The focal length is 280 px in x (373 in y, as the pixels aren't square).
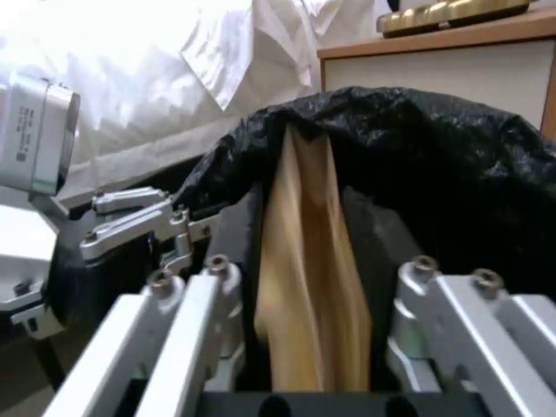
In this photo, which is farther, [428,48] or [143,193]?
[428,48]

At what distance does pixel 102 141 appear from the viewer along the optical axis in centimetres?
46.2

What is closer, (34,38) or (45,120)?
(45,120)

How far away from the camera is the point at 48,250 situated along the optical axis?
5.73 inches

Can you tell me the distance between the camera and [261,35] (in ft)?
1.53

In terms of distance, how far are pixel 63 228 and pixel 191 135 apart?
386 mm

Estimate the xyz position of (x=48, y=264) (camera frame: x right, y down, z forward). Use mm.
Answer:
(-118, 21, 144)

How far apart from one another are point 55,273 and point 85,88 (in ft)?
1.26

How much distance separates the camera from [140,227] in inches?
6.18

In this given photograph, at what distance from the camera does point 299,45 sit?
1.739 ft

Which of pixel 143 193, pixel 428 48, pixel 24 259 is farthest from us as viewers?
pixel 428 48

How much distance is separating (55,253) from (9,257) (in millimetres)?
18

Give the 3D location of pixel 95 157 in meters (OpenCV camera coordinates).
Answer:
(-0.302, -0.065, 0.465)

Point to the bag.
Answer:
(440, 157)

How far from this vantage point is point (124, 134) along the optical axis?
474 mm

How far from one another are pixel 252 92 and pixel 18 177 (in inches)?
16.50

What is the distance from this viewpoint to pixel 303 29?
0.55 meters

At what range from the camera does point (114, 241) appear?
147 mm

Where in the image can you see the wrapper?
[312,249]
